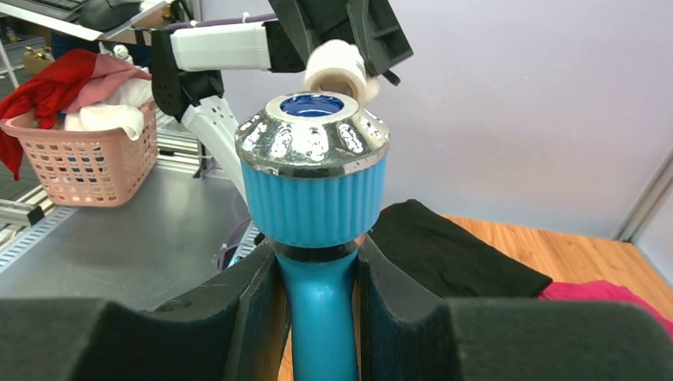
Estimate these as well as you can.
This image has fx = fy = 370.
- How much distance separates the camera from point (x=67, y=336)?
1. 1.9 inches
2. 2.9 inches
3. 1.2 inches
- 3.
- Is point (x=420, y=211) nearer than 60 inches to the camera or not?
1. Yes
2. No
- 1.
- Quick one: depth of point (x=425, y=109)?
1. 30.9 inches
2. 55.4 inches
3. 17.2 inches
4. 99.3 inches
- 1.
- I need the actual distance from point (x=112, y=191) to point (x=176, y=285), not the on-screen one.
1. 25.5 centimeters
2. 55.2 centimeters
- 1.
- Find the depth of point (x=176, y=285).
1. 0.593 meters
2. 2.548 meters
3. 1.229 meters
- 1.
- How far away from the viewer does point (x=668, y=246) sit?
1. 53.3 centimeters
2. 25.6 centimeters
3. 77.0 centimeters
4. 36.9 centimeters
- 3.
